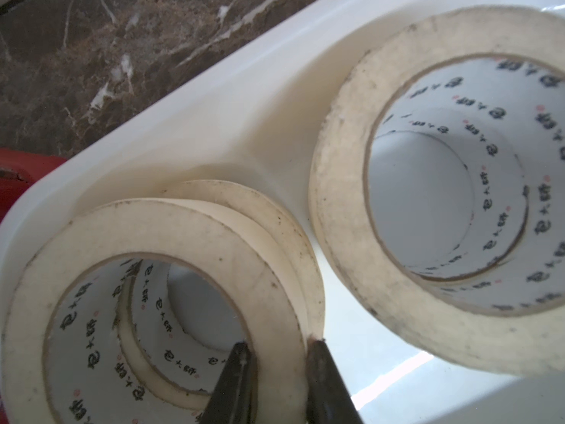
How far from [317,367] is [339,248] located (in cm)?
3.4

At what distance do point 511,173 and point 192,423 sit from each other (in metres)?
0.183

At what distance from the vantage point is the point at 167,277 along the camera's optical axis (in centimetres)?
16.2

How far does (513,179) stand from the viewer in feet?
0.393

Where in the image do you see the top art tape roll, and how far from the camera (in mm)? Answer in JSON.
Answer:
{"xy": [152, 225], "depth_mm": 83}

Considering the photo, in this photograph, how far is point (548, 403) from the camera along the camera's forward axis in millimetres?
148

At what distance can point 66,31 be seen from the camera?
0.185 m

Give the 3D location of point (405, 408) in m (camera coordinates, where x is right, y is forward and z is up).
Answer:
(0.073, 0.154, -0.108)

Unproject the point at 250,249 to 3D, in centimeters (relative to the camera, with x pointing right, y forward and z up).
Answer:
(-1.1, 8.4, -1.1)

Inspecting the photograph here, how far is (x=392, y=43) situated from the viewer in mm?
86

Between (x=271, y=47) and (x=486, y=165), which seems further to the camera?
(x=486, y=165)

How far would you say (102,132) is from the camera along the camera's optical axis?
7.08 inches

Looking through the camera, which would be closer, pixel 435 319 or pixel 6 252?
pixel 435 319

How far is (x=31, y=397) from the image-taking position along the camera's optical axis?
0.091 metres

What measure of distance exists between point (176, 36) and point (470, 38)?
0.578ft

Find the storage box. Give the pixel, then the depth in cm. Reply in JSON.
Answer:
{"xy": [192, 110], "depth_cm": 10.0}

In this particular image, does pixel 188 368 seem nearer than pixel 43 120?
Yes

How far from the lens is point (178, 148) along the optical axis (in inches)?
4.54

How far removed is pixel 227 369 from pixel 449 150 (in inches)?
6.25
